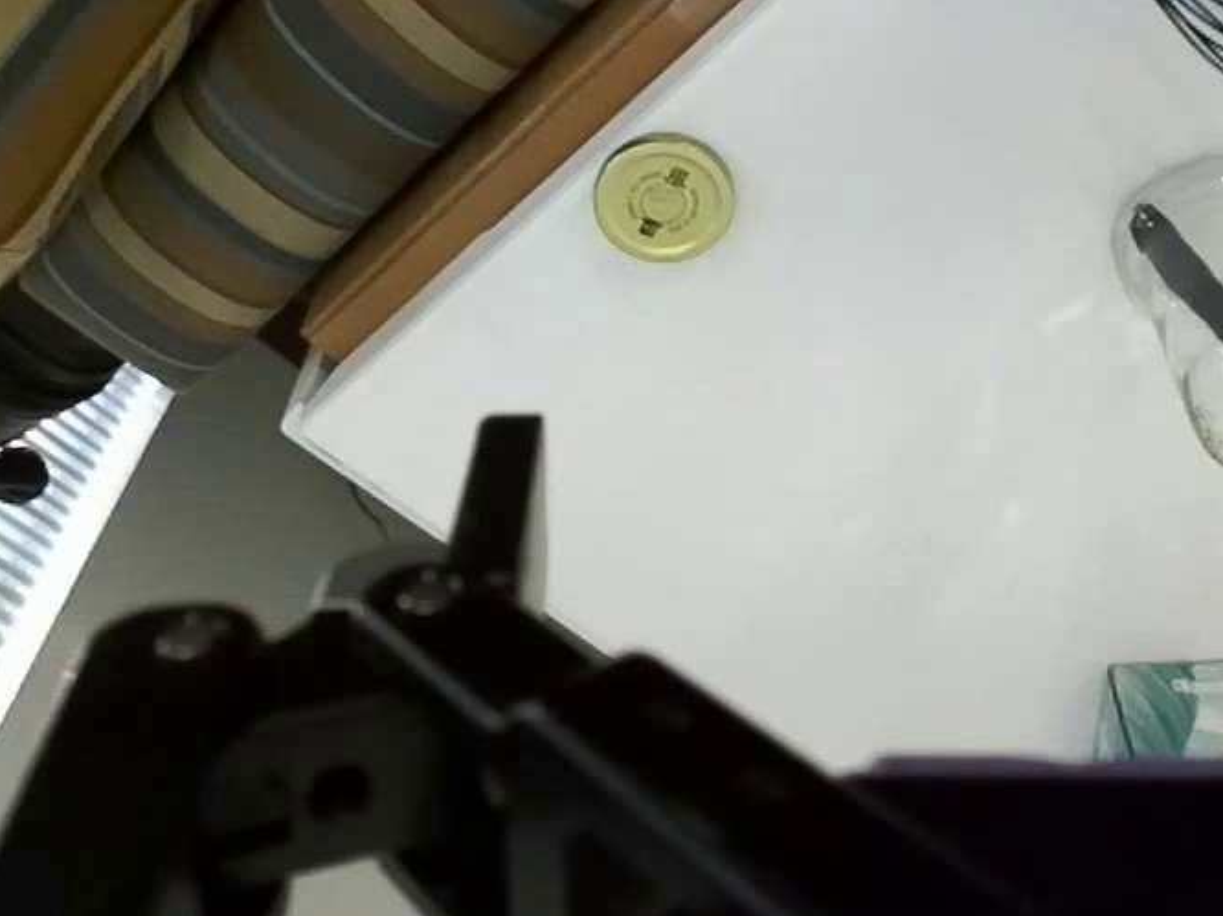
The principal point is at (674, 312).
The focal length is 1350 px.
(1) Find the gold jar lid in the camera frame (x right, y down, z forward) and report its coordinates in inches.
Solution: (-0.1, -2.2, 25.2)
